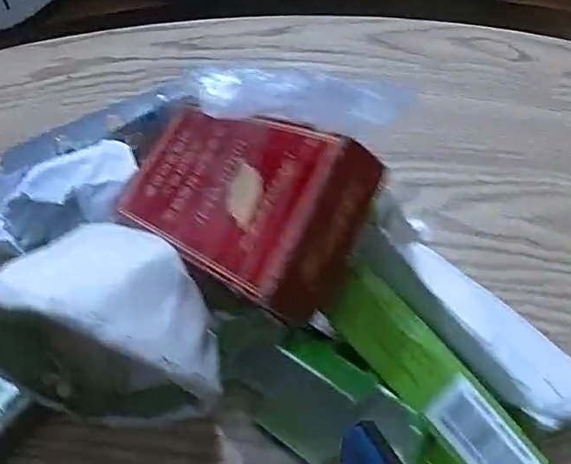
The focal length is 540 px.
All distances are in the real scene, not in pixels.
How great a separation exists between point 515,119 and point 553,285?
0.12 m

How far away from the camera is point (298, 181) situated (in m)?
0.16

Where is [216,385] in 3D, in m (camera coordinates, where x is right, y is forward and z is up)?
(-0.019, 0.147, -0.044)

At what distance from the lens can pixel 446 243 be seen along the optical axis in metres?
0.23

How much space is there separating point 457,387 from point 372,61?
0.24 metres

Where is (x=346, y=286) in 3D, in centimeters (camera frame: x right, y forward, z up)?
(1.9, 16.6, -1.7)

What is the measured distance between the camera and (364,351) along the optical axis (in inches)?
6.35

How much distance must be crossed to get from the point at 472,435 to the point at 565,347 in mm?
80

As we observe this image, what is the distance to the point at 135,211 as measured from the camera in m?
0.19

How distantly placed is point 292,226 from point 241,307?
0.03 metres

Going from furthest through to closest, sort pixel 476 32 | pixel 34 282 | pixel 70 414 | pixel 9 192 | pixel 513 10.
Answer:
pixel 513 10 → pixel 476 32 → pixel 9 192 → pixel 70 414 → pixel 34 282

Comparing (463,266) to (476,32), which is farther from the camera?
(476,32)

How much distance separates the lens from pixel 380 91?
310 millimetres

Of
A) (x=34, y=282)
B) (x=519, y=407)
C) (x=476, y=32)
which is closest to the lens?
(x=34, y=282)

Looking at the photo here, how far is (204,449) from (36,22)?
865 millimetres

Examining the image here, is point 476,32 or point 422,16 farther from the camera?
point 422,16

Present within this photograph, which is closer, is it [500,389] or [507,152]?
[500,389]

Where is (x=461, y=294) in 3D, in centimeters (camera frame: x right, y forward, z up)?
(5.7, 16.5, -1.8)

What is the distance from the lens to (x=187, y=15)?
82.7 centimetres

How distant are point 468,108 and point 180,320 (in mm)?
233

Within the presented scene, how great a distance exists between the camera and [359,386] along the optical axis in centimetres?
14.9

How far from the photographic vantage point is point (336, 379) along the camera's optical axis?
5.85 inches

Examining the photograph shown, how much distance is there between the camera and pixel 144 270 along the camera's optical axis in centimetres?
13.7
